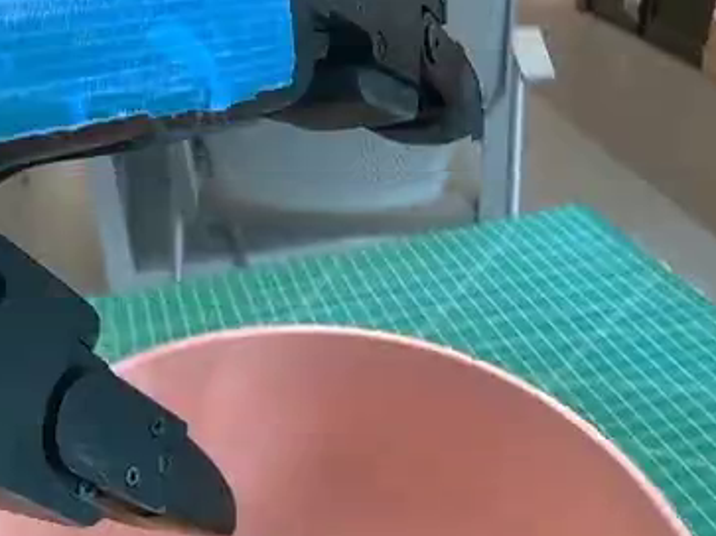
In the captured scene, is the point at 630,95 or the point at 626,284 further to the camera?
the point at 630,95

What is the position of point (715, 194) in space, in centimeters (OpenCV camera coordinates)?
(88.4, -18.7, 201.1)

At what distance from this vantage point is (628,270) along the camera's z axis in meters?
0.470

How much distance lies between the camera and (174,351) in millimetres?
256

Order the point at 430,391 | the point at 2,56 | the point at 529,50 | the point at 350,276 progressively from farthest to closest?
the point at 529,50
the point at 350,276
the point at 430,391
the point at 2,56

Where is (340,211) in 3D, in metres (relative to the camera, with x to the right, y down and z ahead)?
(-0.027, -0.080, 1.095)

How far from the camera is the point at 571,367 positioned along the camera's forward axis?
0.397m

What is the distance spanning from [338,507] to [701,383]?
206 millimetres

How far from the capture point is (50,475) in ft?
0.296

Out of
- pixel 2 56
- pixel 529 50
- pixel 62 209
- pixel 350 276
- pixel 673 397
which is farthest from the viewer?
pixel 62 209

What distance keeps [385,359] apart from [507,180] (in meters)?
0.896

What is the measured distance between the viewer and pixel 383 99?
138 millimetres

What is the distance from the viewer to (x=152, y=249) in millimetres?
1449

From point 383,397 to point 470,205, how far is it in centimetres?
88.5

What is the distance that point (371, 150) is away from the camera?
3.429 feet

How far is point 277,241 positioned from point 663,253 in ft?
3.352

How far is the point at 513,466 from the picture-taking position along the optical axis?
0.244 metres

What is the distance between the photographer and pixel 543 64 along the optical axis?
108.9 cm

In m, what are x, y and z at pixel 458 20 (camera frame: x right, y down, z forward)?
(0.119, -0.297, 0.931)

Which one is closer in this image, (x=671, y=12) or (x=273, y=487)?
(x=273, y=487)

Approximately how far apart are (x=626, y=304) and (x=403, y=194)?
2.147 feet

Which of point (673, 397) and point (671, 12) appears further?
point (671, 12)

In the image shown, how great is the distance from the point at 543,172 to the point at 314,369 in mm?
1949
